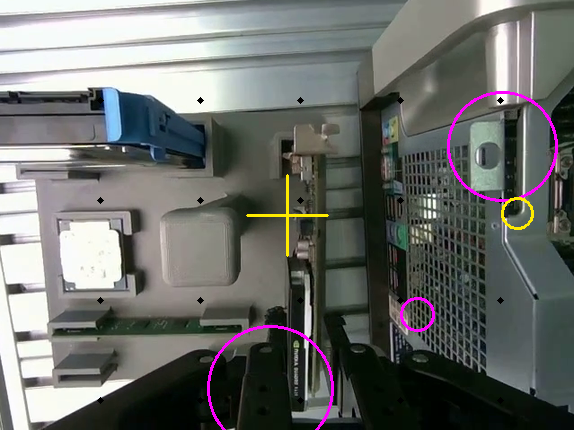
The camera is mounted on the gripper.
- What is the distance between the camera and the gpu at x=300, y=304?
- 20.1 centimetres
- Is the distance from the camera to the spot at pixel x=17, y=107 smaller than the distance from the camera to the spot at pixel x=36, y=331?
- yes
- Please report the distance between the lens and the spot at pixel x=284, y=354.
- 10.6 centimetres
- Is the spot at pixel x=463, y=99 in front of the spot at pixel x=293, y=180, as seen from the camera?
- yes
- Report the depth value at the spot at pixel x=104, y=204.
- 26.7 centimetres
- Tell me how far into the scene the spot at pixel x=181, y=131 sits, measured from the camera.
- 17.5 centimetres
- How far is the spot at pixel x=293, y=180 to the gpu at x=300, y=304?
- 10.4 centimetres
